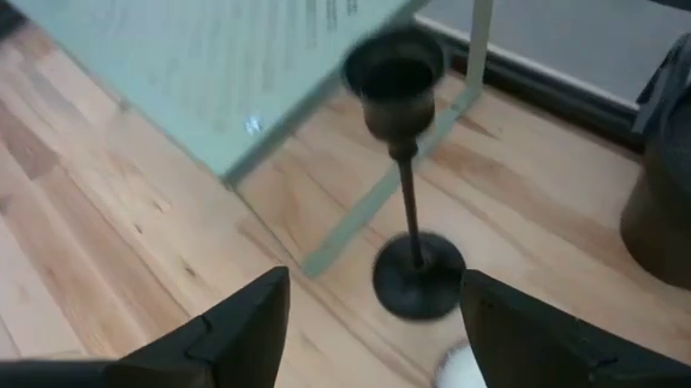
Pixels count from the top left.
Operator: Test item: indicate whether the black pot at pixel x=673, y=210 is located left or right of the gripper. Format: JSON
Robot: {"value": "right"}
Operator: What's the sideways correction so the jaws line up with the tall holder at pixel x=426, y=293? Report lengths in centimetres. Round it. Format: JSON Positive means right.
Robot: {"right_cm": 5}
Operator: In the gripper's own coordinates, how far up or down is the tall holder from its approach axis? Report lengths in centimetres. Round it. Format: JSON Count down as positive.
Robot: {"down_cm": 9}
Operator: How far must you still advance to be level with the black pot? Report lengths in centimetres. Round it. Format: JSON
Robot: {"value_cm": 10}
